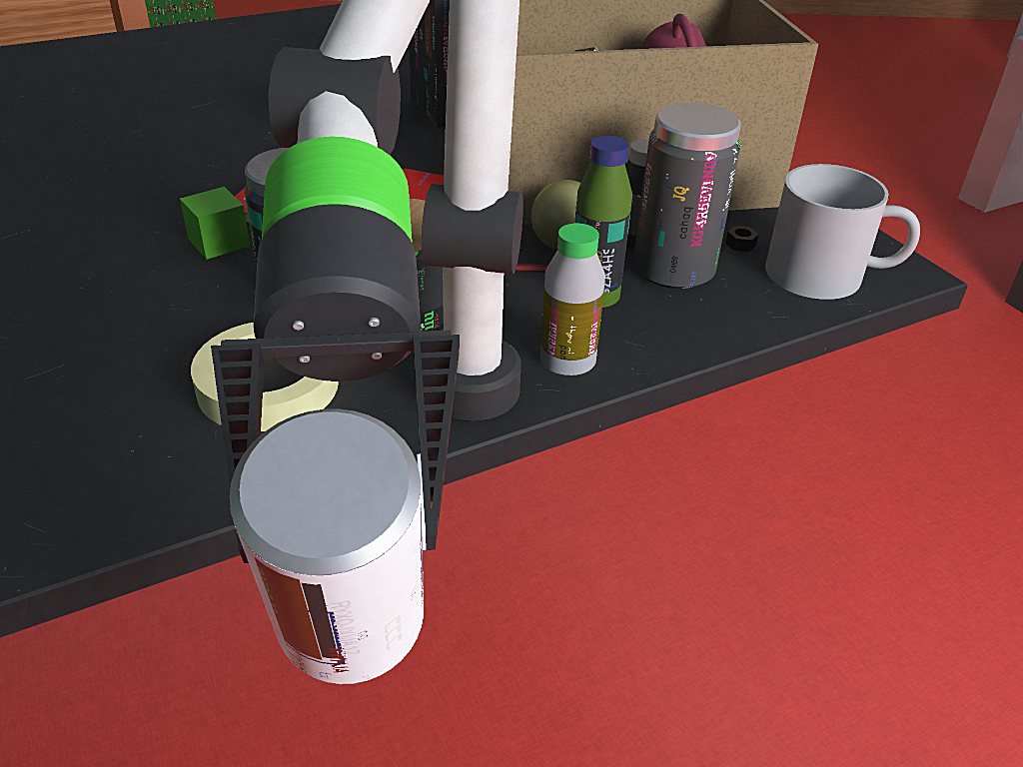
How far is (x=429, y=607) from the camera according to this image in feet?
4.760

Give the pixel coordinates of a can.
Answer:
[334,541]

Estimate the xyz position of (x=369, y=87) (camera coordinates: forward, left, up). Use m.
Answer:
(0.508, 0.077, 0.160)

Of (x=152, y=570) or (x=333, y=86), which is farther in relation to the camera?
(x=152, y=570)

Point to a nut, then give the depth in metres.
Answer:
[741, 239], 0.905 metres

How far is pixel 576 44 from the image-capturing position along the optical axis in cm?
103.7

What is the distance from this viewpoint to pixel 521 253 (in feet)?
2.947

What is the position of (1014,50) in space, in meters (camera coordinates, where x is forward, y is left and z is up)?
(2.301, -1.230, 0.815)

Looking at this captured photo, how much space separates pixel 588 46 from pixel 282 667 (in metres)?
0.943

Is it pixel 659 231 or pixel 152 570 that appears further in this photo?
pixel 659 231

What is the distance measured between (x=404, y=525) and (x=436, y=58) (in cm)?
85.0

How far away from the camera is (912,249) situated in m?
0.842

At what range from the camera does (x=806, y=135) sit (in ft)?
9.384

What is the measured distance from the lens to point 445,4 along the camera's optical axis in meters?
1.030

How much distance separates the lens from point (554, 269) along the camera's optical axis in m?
0.708

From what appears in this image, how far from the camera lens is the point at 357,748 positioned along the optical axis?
126.7 centimetres

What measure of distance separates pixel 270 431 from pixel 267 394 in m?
0.362

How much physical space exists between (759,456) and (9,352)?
1.317 m
